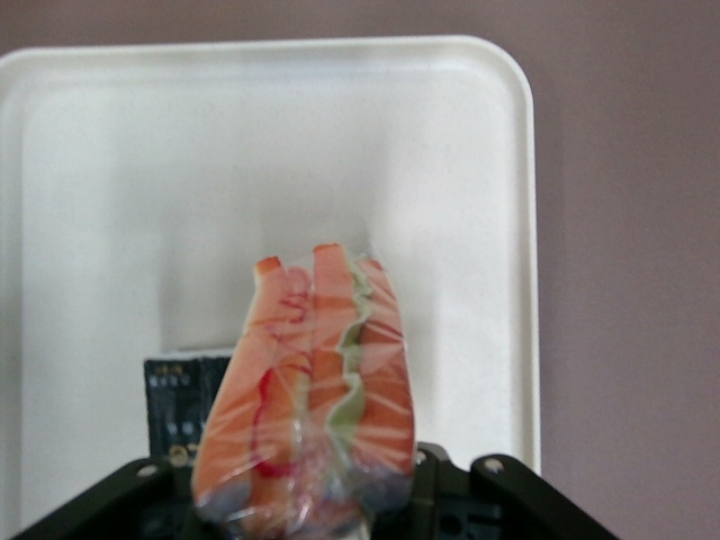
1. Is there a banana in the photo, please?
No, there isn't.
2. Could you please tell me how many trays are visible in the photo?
There is one tray visible.
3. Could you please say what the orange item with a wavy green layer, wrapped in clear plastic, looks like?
It looks like a sandwich, possibly a toy one, in clear wrapping.
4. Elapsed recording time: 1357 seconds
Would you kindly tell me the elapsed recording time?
The elapsed recording time is 1357 seconds.
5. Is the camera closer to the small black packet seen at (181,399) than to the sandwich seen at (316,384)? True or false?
False
